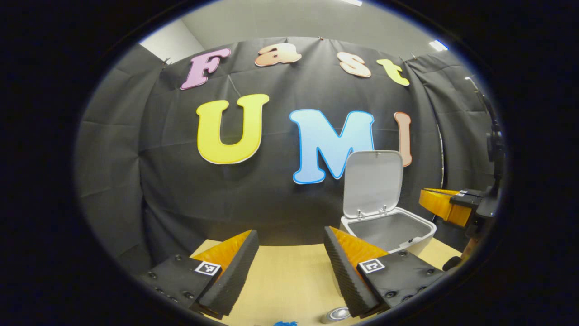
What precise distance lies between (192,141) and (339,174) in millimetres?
683

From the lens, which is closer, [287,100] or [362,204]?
[362,204]

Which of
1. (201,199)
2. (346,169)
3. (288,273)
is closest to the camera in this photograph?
(346,169)

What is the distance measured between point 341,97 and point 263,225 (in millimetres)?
756

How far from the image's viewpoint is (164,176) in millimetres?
560

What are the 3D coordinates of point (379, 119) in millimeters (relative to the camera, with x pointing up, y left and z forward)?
(263, -446, 583)

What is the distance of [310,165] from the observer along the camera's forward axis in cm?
57.0

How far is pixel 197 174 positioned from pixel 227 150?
0.195m

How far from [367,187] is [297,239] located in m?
0.426

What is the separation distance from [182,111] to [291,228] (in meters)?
0.865

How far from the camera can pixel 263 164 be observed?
1.889 ft

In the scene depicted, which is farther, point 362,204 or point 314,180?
point 314,180

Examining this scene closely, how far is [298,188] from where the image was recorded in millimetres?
575

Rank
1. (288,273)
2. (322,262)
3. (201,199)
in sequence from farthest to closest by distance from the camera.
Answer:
1. (201,199)
2. (322,262)
3. (288,273)

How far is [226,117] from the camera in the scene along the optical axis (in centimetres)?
57.6

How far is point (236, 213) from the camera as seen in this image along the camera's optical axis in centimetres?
57.4

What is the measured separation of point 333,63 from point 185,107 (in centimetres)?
86.4

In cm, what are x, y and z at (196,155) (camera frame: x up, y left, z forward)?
(6.0, 42.3, 56.6)

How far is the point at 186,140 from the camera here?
0.564 meters

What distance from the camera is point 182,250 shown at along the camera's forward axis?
57.8 centimetres

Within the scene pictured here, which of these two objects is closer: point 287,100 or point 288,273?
point 288,273

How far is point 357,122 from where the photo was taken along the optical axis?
1.882 ft

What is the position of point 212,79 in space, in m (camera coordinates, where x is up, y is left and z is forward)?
(0.550, 0.424, 0.579)
